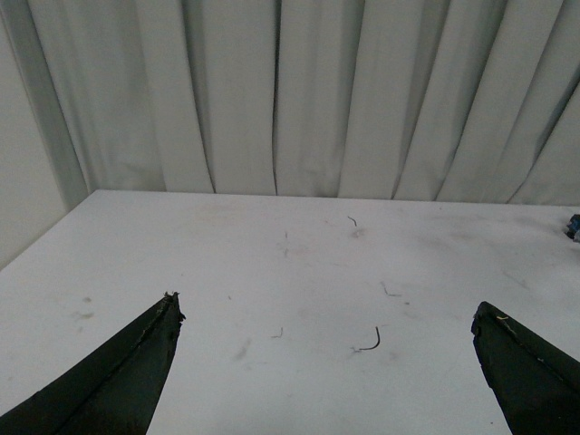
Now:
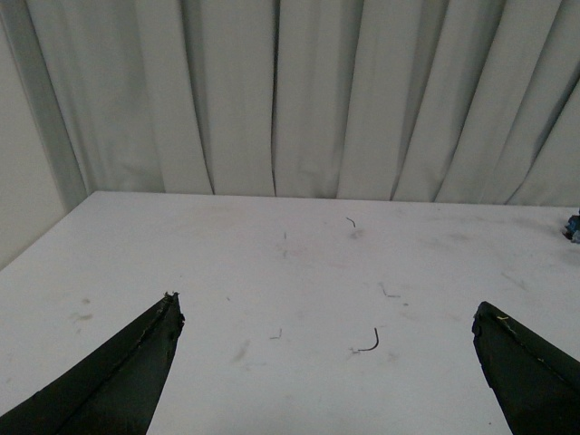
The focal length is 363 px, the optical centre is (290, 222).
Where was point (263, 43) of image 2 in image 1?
[264, 42]
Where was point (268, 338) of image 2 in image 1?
[269, 337]
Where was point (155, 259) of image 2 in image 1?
[156, 258]
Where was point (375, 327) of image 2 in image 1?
[377, 326]
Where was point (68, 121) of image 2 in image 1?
[69, 120]
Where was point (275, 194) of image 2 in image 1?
[277, 193]
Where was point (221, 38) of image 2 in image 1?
[222, 36]
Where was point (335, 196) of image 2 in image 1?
[337, 195]
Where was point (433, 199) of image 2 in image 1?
[434, 198]
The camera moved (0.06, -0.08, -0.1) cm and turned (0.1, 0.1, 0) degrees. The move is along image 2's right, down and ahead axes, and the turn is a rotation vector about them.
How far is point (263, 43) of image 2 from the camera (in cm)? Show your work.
In image 1: (264, 42)
Lens distortion: small
Without the rotation = (264, 42) rotated by (-0.1, -0.1, 0) degrees = (263, 43)
Parallax in x = 263 - 263 = 0 px, too small to triangulate
Depth ≈ 54.4 cm
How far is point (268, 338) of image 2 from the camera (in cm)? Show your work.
In image 1: (269, 337)
Lens distortion: small
Without the rotation = (269, 337) rotated by (-0.1, -0.1, 0) degrees = (268, 338)
Parallax in x = 268 - 268 = 0 px, too small to triangulate
Depth ≈ 41.6 cm
